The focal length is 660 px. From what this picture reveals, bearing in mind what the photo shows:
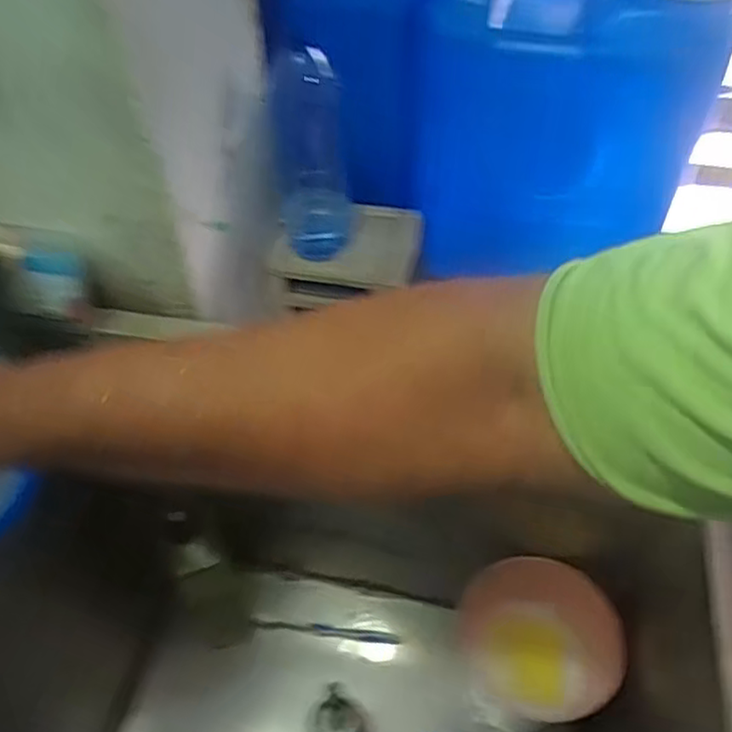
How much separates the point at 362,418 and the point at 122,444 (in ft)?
0.32

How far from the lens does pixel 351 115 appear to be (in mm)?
713

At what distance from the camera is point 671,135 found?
790 mm

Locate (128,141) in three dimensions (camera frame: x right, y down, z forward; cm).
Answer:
(-17.5, -16.6, 48.6)

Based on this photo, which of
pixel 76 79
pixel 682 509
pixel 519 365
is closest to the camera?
pixel 682 509

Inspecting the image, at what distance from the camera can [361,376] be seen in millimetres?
264

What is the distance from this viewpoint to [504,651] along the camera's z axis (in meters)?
0.70

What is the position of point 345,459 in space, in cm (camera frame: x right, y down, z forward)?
(-0.9, 3.9, 27.5)

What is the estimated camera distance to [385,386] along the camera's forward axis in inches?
10.48

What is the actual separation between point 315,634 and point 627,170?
699 millimetres

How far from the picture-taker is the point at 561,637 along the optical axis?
70.2cm

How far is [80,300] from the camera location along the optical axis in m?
0.58

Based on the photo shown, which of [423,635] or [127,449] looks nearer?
[127,449]

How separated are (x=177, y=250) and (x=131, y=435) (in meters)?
0.33

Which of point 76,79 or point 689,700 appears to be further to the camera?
point 689,700

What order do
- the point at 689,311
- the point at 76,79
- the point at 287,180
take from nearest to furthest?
the point at 689,311, the point at 76,79, the point at 287,180

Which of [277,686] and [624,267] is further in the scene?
[277,686]

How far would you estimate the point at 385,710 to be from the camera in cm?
78.7

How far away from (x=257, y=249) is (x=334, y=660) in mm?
507

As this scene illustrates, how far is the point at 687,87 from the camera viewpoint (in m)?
0.73

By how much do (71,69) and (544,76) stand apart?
1.619 ft

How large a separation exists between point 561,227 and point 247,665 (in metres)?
0.69

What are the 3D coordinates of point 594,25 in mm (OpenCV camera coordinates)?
(239, -355, 688)
